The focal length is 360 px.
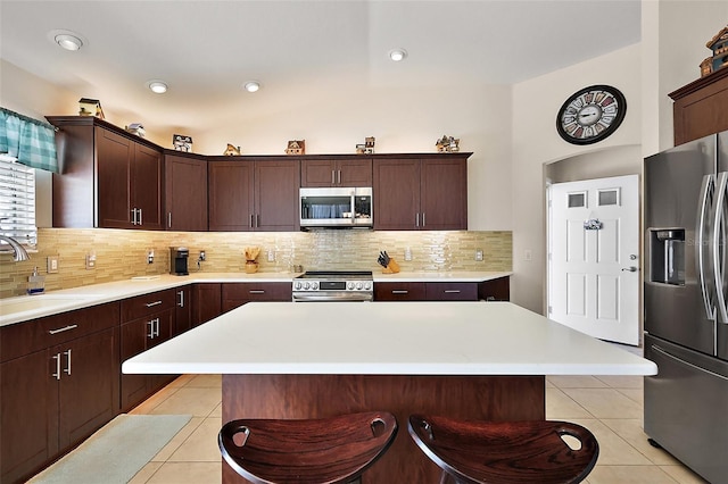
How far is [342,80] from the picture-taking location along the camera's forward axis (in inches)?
154

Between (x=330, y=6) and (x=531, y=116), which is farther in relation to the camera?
(x=531, y=116)

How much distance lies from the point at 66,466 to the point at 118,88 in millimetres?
2885

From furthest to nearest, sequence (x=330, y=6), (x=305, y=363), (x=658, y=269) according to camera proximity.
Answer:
(x=330, y=6) > (x=658, y=269) > (x=305, y=363)

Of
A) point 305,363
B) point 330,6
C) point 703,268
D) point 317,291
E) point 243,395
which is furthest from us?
point 317,291

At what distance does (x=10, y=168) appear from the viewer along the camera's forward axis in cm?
245

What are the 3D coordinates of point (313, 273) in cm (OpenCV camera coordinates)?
(-58, 36, 418)

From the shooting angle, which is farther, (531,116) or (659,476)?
(531,116)

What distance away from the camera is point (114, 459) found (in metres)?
2.20

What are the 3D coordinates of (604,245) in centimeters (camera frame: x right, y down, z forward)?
(294, 5, 444)

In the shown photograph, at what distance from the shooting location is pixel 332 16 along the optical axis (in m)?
2.81

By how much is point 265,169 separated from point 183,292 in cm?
156

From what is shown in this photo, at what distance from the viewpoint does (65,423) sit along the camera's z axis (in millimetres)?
2205

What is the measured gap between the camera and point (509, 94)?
433 centimetres

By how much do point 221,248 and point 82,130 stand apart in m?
1.92

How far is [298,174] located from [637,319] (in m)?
4.22

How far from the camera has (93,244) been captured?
3.23 m

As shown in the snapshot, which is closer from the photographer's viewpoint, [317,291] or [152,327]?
[152,327]

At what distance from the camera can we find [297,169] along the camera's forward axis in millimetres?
4086

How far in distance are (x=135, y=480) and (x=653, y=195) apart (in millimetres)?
3481

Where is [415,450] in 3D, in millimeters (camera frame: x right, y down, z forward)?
(195, 786, 1367)

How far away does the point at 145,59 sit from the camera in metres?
2.89

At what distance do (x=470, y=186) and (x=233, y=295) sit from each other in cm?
297
